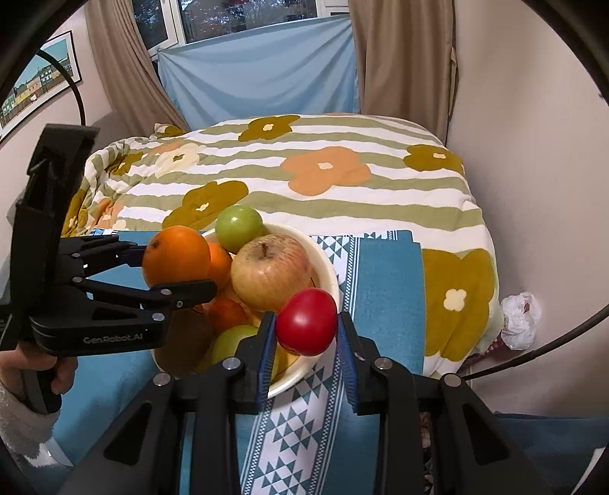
**Question:** Along the viewing direction, how far away is pixel (211, 141) (centimeters)?
**Answer:** 96.6 cm

**Question:** does pixel (367, 422) sit further than 8.5 cm away from the lens
Reply YES or NO.
**Answer:** YES

**Question:** How far away from the viewer does pixel (219, 294) sit (centimeters)?
**Answer:** 22.8 cm

**Question:** What's the camera depth reading for pixel (345, 220) (centimeters)?
**Answer:** 56.2 cm

**Question:** Of pixel (311, 388) and pixel (443, 101), which one is farther from the camera?
**Answer:** Pixel (443, 101)

**Question:** What distance is there between pixel (348, 92) and pixel (367, 422) (centimeters)?
**Answer:** 148.9 cm

